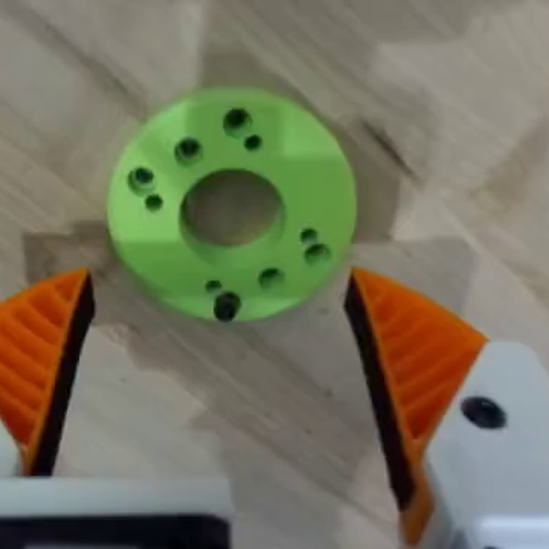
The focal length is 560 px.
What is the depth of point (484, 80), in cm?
19.4
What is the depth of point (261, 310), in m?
0.213
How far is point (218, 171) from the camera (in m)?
0.206
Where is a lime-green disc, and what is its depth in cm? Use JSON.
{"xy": [234, 128], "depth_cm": 18.5}
